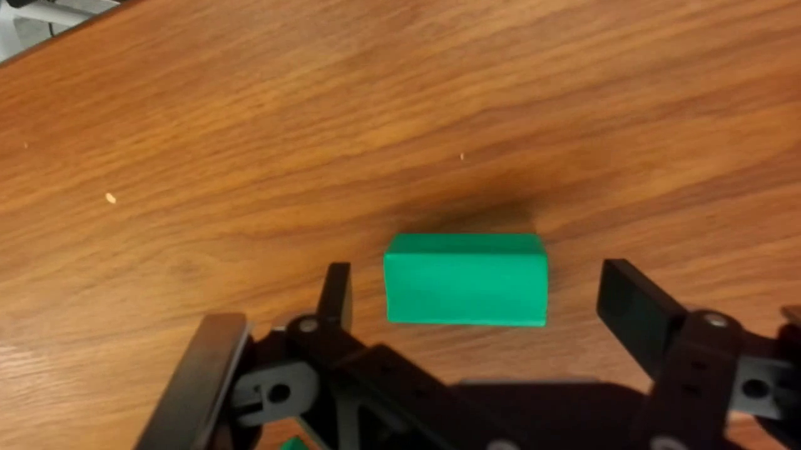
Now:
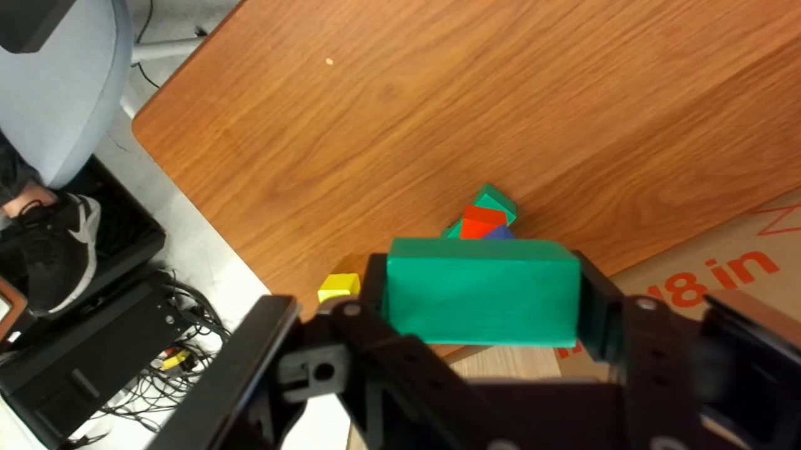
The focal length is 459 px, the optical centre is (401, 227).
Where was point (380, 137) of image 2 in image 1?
[157, 317]
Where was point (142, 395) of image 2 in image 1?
out of view
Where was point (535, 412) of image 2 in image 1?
on the gripper
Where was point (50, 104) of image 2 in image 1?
out of view
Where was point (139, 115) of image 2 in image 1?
out of view
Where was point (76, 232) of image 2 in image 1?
out of view
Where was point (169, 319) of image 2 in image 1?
out of view
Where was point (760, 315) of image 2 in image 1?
on the gripper
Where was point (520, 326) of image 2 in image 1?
moved
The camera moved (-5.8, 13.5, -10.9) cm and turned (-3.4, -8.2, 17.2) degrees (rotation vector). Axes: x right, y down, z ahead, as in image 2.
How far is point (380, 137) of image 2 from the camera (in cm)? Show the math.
In image 1: (157, 317)
Lens distortion: small
Corrected for the turn = (157, 317) rotated by (3.4, 8.2, -17.2) degrees = (268, 339)
Disparity in y = 339 - 137 = 202 px
Pixels from centre = 339 - 227 = 112 px
Depth = (focal length * move down - pixels from centre * move ahead) / disparity = (459 * 13.5 - 112 * (-10.9)) / 202 = (6196.5 - (-1220.8)) / 202 = 7417.3 / 202 = 36.7 cm
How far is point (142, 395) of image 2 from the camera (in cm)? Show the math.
In image 1: out of view, so can't triangulate
Depth ≈ 162.3 cm
